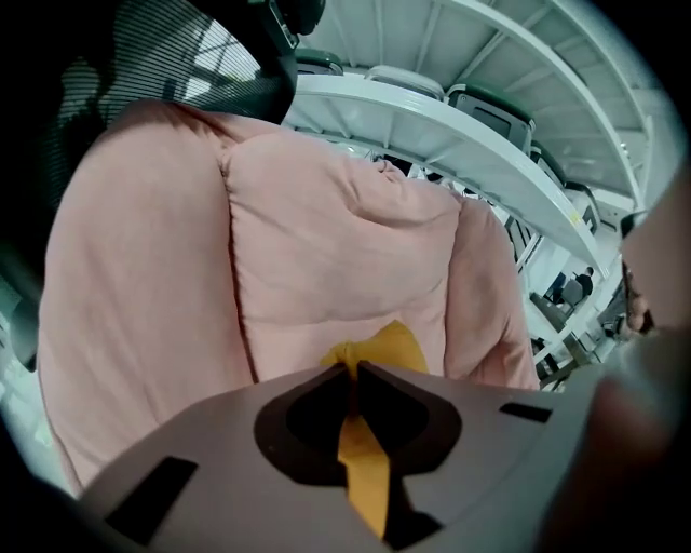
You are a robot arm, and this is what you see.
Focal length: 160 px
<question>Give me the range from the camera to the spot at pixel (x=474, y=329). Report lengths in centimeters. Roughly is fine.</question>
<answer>26 cm.</answer>
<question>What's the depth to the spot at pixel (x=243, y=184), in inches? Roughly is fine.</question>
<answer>4 in.</answer>
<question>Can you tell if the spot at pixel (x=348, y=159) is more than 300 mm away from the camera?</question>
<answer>No.</answer>
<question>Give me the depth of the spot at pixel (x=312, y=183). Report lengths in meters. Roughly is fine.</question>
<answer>0.13 m.</answer>
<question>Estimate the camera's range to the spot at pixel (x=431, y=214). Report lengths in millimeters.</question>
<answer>208 mm.</answer>
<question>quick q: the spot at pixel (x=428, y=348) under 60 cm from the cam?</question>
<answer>Yes.</answer>
